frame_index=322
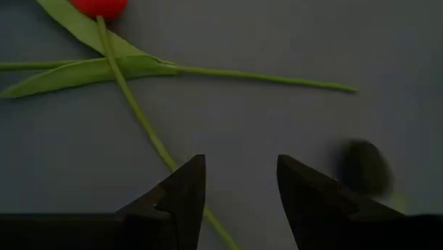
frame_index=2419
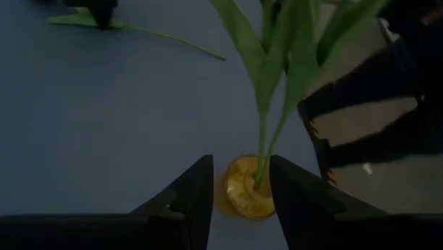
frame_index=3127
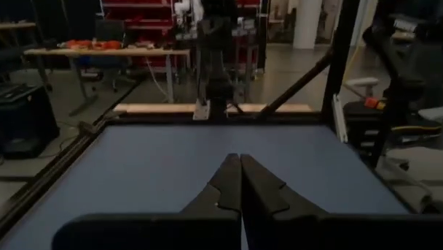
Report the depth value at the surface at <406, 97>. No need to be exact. Around 753 mm.
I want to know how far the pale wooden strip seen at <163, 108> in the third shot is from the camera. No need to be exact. Close to 906 mm.
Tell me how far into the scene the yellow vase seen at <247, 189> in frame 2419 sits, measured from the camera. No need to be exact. That's 255 mm.
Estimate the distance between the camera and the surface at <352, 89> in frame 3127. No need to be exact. Roughly 1831 mm.
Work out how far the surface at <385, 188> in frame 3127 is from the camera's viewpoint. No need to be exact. Maybe 506 mm.
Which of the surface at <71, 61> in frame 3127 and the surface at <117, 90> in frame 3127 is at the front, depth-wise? The surface at <71, 61> in frame 3127, I think.
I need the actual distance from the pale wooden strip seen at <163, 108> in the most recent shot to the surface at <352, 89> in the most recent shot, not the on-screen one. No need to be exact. The distance is about 1571 mm.
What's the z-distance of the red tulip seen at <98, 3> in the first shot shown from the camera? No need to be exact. 148 mm or so.
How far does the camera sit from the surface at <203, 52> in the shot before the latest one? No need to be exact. Maybe 409 mm.
